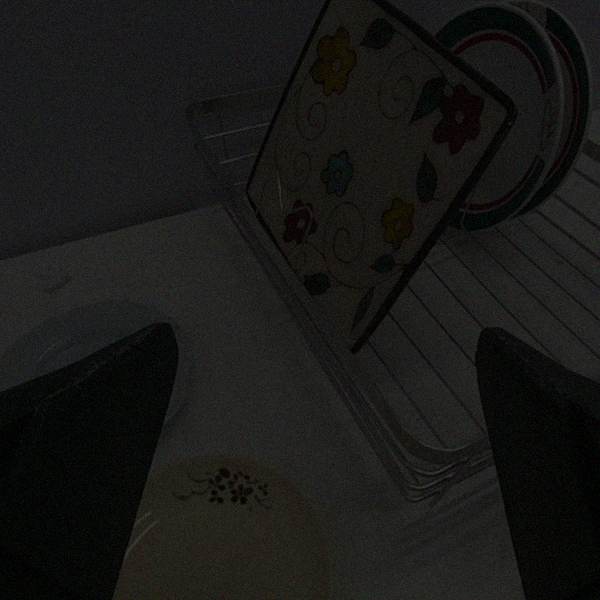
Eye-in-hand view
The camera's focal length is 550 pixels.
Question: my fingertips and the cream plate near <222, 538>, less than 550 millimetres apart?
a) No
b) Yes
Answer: b

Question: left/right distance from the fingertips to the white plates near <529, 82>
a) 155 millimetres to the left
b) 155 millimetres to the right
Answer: b

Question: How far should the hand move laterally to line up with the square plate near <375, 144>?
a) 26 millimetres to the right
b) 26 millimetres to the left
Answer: a

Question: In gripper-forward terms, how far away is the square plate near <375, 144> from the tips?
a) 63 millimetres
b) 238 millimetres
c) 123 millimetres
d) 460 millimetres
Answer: b

